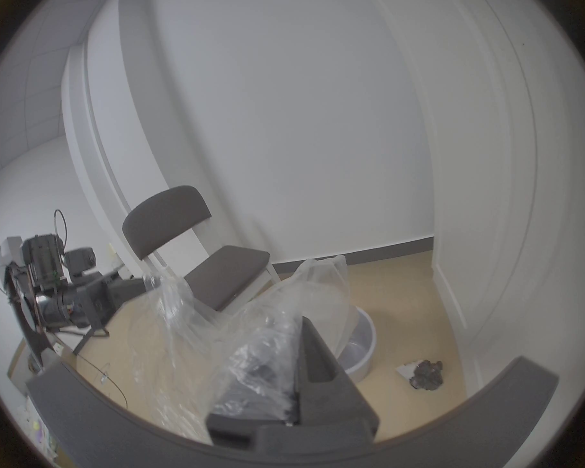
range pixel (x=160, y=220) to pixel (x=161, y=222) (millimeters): 8
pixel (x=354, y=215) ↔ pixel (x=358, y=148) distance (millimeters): 324
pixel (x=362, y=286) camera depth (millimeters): 809
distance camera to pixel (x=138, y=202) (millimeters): 803
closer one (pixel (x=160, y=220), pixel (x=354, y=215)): pixel (x=160, y=220)
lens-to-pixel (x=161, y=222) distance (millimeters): 591
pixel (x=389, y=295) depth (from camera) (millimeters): 689
